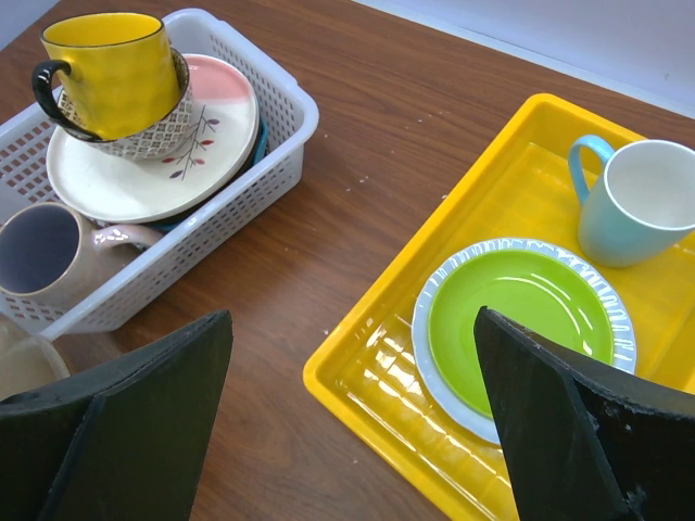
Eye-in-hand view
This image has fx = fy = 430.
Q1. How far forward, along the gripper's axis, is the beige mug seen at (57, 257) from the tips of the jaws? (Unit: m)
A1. 0.158m

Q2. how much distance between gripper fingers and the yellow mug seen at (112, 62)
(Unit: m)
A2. 0.290m

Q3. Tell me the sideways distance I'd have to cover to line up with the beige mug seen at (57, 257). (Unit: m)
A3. 0.258m left

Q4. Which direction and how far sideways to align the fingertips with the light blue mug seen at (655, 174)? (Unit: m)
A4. 0.251m right

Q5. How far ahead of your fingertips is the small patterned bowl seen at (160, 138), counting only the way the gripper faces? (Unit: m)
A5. 0.233m

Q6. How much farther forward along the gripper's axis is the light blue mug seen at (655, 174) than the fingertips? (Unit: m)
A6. 0.204m

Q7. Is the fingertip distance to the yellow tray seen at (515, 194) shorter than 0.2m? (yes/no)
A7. no

